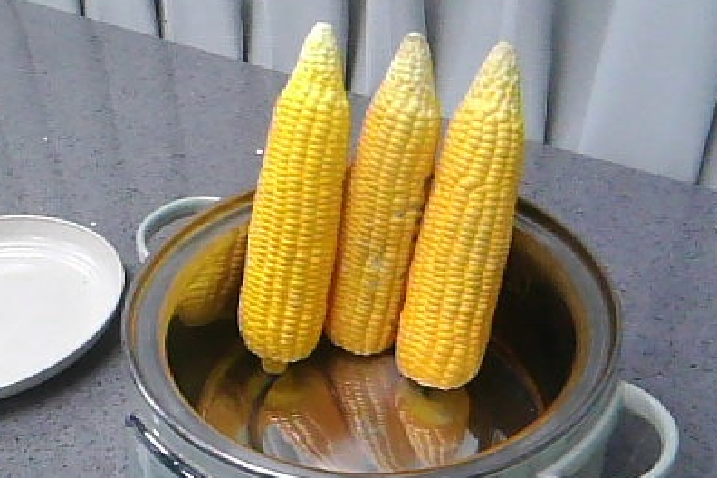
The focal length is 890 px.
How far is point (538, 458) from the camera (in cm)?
36.0
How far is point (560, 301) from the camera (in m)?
0.453
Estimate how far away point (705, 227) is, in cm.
68.9
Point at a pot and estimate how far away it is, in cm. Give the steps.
Pixel: (486, 469)
Endpoints: (132, 404), (671, 418)
Span in the image = √((671 − 132)² + (418 − 404)²) = 539 px
Actual span ≈ 23.4 cm
Distance from the camera = focal length × actual span / span in the image = 890 × 23.4 / 539 = 38.6 cm
